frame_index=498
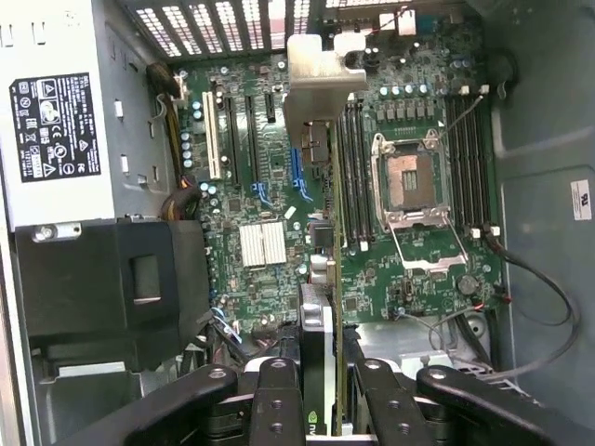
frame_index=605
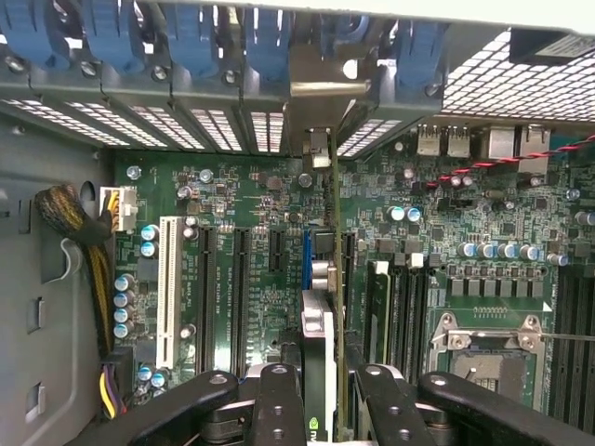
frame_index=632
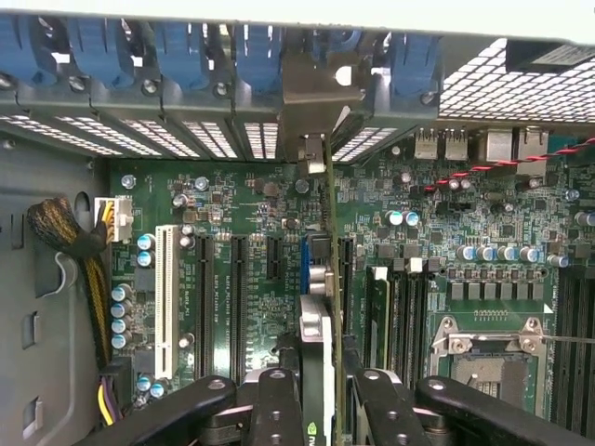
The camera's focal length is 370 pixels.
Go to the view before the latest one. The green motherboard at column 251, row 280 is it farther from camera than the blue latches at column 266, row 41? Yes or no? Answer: yes
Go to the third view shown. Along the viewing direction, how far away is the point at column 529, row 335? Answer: 9.0 inches
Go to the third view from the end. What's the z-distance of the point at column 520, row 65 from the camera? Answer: 13.1 inches
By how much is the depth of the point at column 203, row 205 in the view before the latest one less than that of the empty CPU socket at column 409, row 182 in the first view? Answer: 6.4 inches
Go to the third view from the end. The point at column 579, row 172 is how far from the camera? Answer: 10.9 inches
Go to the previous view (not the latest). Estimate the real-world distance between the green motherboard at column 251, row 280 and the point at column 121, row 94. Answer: 5.3 inches
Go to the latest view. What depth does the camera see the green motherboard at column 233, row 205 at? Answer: 8.5 inches
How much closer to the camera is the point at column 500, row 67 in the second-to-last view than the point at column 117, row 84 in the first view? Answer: 5.1 inches
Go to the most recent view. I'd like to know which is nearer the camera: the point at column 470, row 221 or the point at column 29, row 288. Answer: the point at column 29, row 288
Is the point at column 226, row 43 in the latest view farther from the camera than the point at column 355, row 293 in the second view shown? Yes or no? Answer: no
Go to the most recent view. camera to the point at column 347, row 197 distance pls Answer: 8.7 inches
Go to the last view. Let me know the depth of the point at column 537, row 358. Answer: 9.1 inches
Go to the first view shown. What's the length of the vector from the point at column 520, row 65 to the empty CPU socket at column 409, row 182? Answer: 5.6 inches
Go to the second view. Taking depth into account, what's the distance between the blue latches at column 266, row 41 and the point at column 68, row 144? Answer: 5.1 inches
